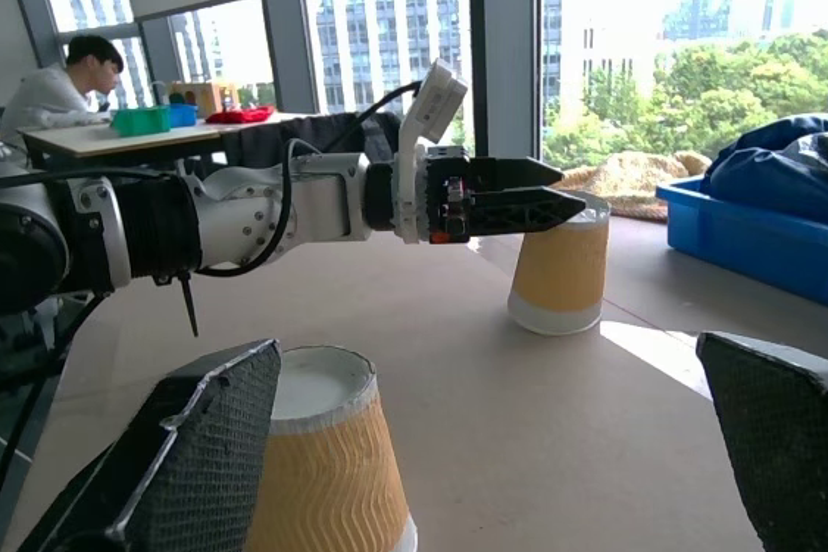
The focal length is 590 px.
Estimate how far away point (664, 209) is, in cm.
65.7
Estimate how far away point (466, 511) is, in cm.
25.9
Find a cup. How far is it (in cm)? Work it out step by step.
Location: (556, 290)
Opposite edges: (519, 258), (604, 267)
Size in pixels = √((604 - 519)² + (267 - 258)²) = 85 px
Actual size ≈ 5.9 cm
Distance = focal length · actual size / size in pixels = 590 · 5.9 / 85 = 41.0 cm
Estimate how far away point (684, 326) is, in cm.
41.4
